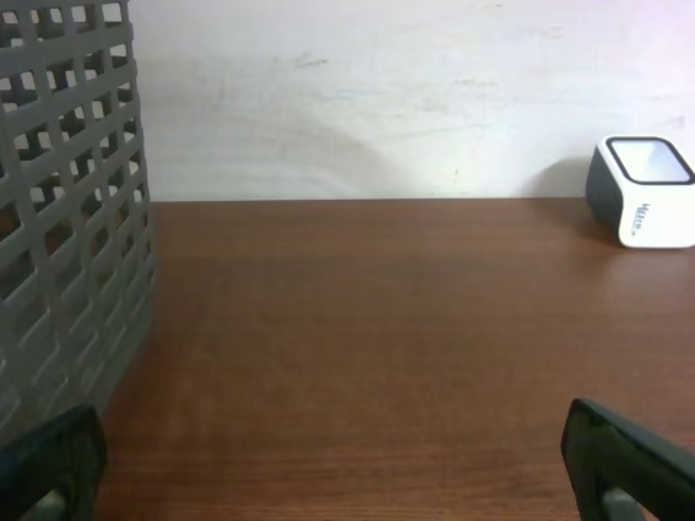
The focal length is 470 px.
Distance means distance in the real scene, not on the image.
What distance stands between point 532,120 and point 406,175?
0.546 feet

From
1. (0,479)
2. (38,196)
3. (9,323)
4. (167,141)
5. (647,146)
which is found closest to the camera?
(0,479)

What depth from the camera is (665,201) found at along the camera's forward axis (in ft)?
1.575

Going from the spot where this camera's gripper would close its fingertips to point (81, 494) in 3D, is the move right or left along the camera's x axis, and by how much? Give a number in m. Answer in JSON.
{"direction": "left", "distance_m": 0.047}

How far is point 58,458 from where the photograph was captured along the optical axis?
0.079m

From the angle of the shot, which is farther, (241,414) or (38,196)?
(241,414)

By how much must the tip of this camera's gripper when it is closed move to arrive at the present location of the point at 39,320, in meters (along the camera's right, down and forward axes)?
(-0.140, -0.006, 0.118)

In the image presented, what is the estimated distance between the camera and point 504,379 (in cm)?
34.2

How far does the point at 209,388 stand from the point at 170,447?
0.052m

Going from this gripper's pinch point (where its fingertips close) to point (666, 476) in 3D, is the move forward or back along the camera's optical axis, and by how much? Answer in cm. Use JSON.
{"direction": "back", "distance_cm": 2.7}

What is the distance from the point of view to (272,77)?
1.829 ft

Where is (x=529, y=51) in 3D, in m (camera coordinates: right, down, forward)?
(0.209, -0.241, 0.542)

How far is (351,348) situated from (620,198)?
33.6cm

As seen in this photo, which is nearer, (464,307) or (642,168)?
(464,307)

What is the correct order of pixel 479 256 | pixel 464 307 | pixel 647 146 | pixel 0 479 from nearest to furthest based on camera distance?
1. pixel 0 479
2. pixel 464 307
3. pixel 479 256
4. pixel 647 146

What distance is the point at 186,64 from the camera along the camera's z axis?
0.550 meters

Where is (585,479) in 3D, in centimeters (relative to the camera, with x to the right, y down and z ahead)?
(4.5, 4.1, 8.9)

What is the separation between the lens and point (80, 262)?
249 mm

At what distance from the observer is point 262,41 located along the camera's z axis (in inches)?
21.21

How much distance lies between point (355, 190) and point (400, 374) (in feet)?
1.095

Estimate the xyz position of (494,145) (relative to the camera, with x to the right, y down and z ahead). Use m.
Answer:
(0.185, -0.145, 0.597)

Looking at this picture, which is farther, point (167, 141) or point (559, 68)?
point (167, 141)

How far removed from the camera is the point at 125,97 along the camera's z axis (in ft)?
1.001

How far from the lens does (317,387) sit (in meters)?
0.337

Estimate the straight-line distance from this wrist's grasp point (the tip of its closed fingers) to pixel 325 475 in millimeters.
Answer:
203

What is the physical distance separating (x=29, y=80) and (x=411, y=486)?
283 millimetres

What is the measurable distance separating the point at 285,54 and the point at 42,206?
0.401 m
